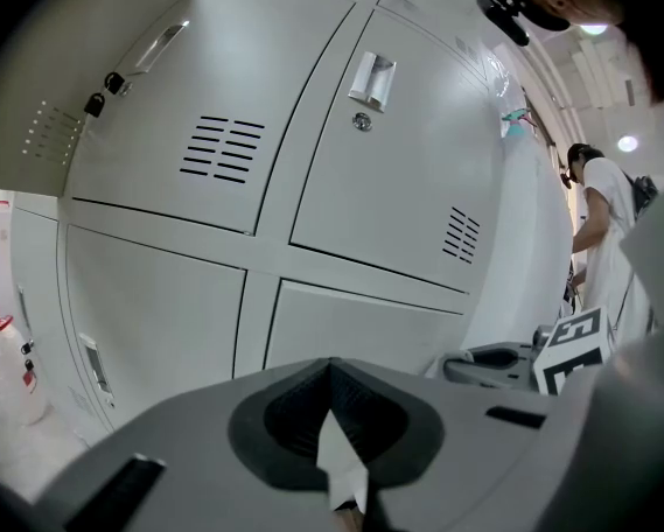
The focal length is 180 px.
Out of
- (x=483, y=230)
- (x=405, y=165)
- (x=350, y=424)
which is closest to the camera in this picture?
(x=350, y=424)

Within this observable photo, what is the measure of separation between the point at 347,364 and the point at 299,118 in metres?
0.206

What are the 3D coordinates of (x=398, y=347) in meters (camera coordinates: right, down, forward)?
(0.078, 0.094, 0.186)

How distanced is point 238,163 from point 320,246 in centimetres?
10.5

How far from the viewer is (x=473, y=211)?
0.205m

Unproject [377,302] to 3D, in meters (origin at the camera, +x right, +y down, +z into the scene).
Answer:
(0.045, 0.036, 0.169)

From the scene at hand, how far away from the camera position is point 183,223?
0.126 metres

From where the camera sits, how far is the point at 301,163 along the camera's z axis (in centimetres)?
14.5

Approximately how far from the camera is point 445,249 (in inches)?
7.78

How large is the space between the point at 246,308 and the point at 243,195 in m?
0.101

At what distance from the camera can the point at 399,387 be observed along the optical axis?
2.68 inches

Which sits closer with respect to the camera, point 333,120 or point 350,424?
point 350,424

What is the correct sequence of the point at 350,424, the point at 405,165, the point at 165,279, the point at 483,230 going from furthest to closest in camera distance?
1. the point at 483,230
2. the point at 405,165
3. the point at 165,279
4. the point at 350,424

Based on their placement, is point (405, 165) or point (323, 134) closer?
point (323, 134)

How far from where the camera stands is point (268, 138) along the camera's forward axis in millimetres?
134

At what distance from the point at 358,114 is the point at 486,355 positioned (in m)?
0.326

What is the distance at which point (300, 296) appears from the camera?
0.452 ft

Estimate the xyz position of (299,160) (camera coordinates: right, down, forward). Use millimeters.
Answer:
(-29, -95, 144)

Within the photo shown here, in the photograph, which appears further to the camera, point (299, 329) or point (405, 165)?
point (405, 165)

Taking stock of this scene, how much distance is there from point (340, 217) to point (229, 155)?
0.115m

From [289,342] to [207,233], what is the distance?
12.0 cm

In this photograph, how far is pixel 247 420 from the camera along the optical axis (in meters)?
0.044

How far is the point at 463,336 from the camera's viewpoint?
23.3cm
